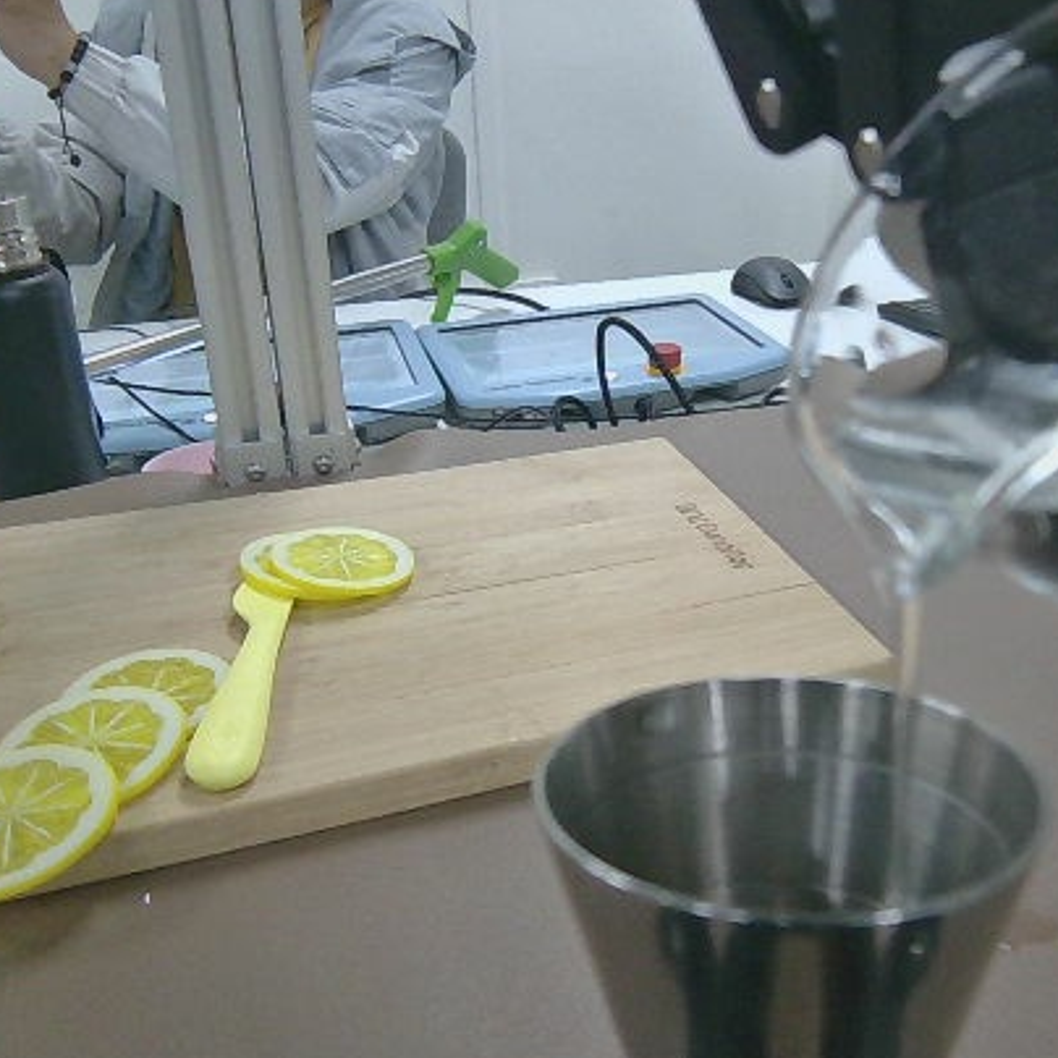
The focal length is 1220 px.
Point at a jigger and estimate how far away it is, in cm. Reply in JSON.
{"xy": [794, 857], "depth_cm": 13.5}
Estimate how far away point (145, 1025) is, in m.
0.32
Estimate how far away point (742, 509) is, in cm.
60.7
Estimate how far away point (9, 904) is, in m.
0.36
